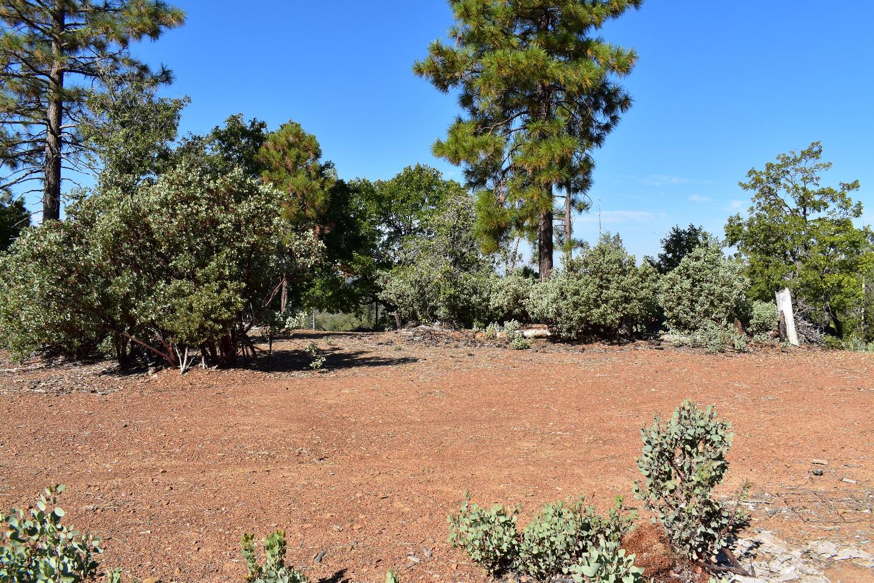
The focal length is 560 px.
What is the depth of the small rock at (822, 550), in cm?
293.2
